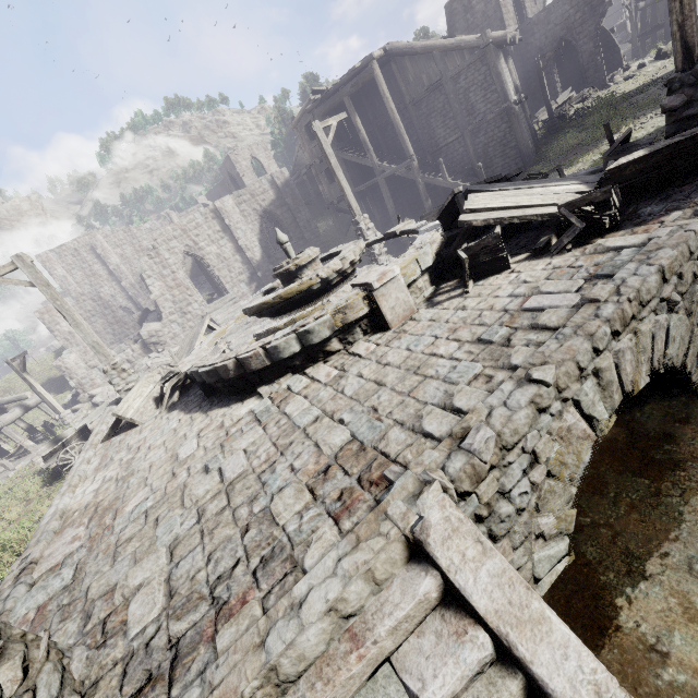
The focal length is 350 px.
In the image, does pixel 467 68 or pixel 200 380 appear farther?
pixel 467 68

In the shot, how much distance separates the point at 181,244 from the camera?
2467 cm

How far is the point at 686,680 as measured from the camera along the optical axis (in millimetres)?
2201

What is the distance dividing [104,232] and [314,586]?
4762 centimetres

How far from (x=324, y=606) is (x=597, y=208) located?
6266 millimetres

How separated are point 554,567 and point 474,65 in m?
23.3

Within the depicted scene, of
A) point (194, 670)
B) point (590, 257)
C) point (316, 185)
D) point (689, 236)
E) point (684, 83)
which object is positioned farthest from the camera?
point (316, 185)

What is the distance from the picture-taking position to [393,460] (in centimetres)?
289

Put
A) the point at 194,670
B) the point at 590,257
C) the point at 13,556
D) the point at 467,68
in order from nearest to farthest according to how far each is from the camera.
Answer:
the point at 194,670 < the point at 590,257 < the point at 13,556 < the point at 467,68

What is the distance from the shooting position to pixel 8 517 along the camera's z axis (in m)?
11.2

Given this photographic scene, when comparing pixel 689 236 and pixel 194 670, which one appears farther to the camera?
pixel 689 236

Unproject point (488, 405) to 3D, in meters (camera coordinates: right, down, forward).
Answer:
(1.09, 0.44, 2.74)

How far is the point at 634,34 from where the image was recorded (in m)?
31.1

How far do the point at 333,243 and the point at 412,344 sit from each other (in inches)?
1139

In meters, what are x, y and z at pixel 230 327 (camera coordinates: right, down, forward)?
(-3.13, -0.56, 9.23)

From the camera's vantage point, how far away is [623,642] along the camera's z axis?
2469 millimetres

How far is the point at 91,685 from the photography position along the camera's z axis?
2414 millimetres

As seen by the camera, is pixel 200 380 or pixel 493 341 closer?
pixel 493 341

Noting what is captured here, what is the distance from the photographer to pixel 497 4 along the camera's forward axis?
2619cm

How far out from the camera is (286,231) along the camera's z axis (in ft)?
92.2

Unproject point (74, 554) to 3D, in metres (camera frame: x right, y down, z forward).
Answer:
(-3.23, 2.42, 4.11)

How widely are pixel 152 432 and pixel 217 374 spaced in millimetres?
2134

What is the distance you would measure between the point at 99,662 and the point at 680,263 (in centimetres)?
600
